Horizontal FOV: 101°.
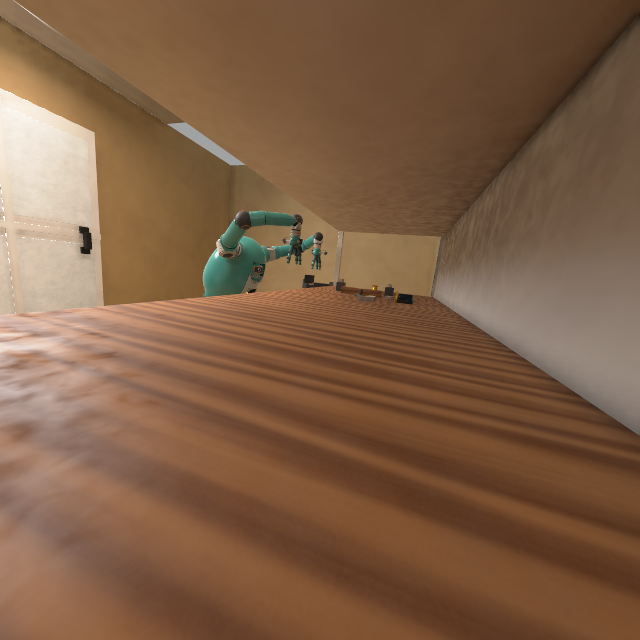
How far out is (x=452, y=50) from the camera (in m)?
0.37

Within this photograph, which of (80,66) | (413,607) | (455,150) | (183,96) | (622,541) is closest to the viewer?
(413,607)

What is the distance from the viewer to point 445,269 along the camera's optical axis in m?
1.54

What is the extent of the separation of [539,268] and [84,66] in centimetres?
418.4

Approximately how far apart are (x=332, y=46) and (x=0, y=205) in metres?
3.20

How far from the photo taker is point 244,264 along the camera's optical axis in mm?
1765

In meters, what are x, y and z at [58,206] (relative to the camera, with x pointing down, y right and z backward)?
(-1.074, -2.473, -2.497)

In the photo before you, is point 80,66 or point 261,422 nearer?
point 261,422

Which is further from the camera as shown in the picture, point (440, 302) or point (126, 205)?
point (126, 205)

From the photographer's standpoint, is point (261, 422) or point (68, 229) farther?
point (68, 229)

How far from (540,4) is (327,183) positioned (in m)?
0.73

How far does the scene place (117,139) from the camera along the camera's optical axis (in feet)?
9.90

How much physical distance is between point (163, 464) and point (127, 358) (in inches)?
7.26

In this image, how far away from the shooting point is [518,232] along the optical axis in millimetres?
551

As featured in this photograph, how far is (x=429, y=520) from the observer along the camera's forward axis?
4.89 inches

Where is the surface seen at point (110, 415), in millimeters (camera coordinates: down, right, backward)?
(65, -142, -179)

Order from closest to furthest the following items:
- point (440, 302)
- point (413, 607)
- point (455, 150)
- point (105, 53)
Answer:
point (413, 607) → point (105, 53) → point (455, 150) → point (440, 302)

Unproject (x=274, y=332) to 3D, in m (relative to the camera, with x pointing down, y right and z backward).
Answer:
(0.021, -0.077, -0.448)

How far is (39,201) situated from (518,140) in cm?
351.4

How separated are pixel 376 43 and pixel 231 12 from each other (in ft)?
0.65

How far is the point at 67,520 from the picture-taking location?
0.354ft

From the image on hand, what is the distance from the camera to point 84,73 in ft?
8.69

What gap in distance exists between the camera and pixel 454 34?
0.35 m
